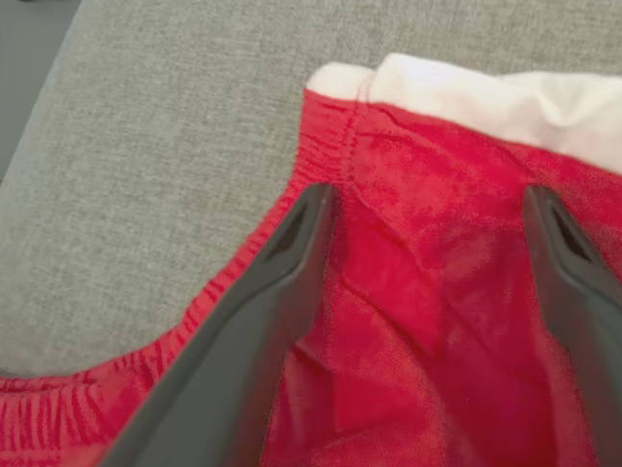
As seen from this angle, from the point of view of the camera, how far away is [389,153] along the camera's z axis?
119 millimetres

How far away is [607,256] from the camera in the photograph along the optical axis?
0.315 feet

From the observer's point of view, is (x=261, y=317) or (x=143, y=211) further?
(x=143, y=211)

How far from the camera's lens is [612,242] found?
0.313 feet

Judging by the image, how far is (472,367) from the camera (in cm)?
10.3

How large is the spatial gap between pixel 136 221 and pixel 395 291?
81 mm

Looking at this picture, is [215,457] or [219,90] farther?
[219,90]

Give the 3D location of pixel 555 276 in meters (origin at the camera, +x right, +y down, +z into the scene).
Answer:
(0.044, 0.008, 0.079)

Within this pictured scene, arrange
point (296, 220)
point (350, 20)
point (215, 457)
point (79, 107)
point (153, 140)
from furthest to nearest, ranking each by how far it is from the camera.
point (79, 107) > point (153, 140) > point (350, 20) > point (296, 220) > point (215, 457)

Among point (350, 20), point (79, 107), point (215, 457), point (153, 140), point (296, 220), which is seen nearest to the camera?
point (215, 457)

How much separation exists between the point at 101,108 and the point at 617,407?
0.170 m

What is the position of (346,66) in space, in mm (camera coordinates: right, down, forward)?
(9, -46, 127)

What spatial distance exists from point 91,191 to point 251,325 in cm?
10.6

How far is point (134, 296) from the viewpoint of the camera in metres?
0.145

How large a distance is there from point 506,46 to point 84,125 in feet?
0.458

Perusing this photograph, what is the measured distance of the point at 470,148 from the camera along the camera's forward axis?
0.112 metres

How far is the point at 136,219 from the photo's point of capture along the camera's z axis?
150 millimetres

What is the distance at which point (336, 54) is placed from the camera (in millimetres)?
129

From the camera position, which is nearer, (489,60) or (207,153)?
(489,60)

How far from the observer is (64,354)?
15.3 cm

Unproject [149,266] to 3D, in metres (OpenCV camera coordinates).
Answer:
(-0.044, 0.008, 0.145)
